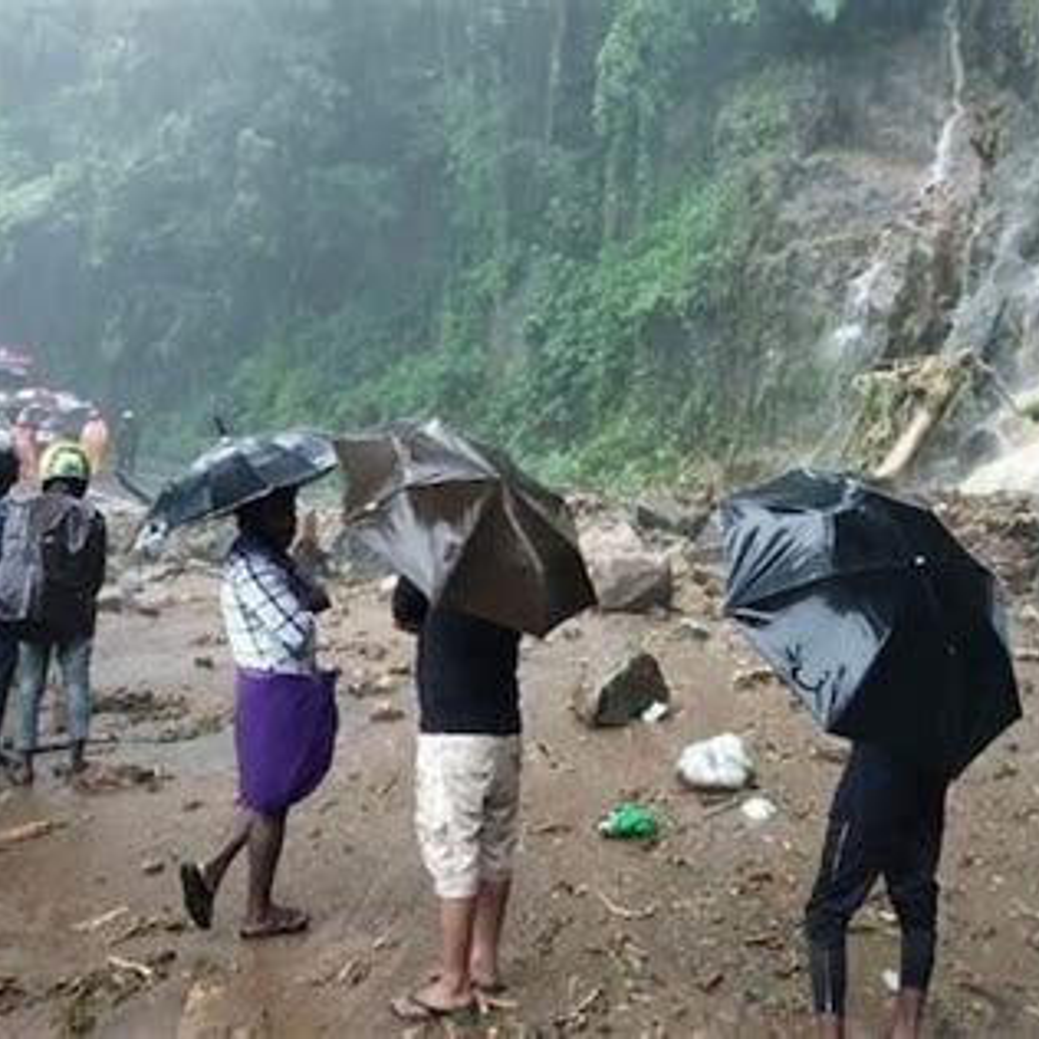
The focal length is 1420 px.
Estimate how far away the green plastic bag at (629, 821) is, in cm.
567.6
